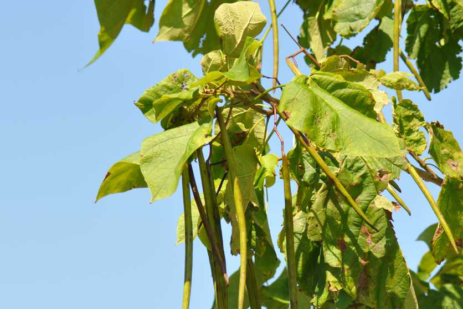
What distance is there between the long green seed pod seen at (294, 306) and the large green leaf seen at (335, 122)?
about 0.6 feet

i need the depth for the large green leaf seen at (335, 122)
about 3.8 feet

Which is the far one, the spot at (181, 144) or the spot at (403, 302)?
the spot at (403, 302)

